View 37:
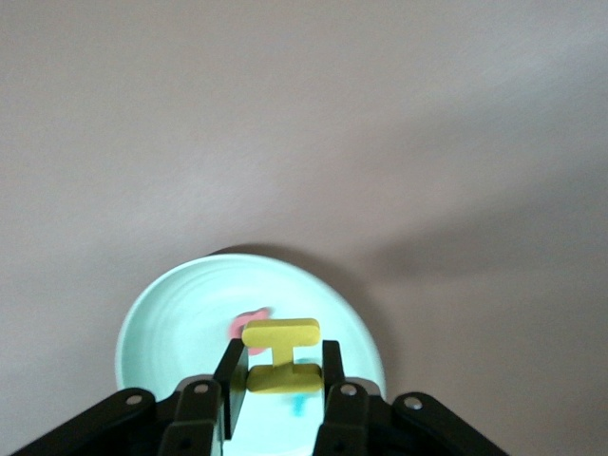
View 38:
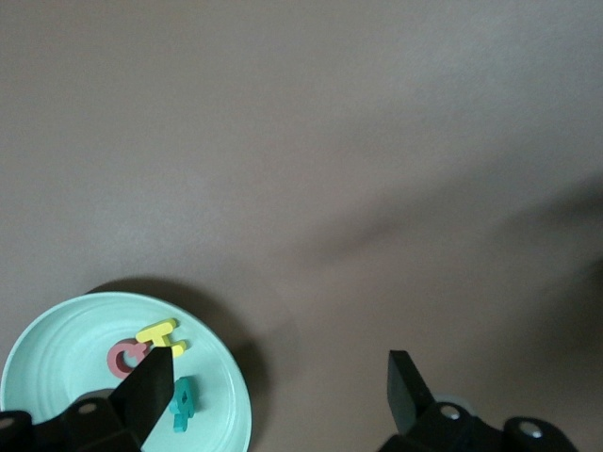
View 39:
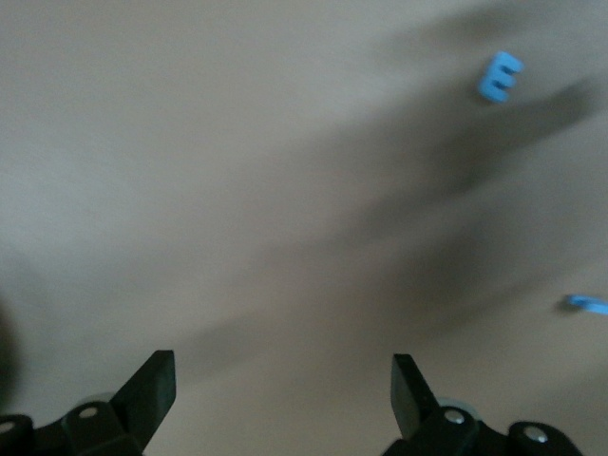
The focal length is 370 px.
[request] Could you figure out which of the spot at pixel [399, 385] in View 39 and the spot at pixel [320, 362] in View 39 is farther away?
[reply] The spot at pixel [320, 362] in View 39 lies farther out.
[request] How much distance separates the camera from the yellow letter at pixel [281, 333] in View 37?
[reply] Maybe 5.5 in.
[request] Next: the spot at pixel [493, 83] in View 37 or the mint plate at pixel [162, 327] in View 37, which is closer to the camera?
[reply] The spot at pixel [493, 83] in View 37 is nearer the lens.
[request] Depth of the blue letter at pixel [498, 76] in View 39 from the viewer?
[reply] 12.3 in from the camera.
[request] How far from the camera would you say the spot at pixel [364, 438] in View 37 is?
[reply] About 3.5 in.
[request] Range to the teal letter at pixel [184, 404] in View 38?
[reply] 11.3 in, roughly.
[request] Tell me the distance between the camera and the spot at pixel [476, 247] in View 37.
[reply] Looks like 10.0 in.
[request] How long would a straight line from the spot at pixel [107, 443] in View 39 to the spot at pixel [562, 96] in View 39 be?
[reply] roughly 16.2 in
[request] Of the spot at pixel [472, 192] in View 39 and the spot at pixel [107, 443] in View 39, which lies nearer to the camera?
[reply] the spot at pixel [107, 443] in View 39
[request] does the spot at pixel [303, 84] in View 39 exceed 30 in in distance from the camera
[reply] nope
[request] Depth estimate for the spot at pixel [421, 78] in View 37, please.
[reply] About 9.4 in.
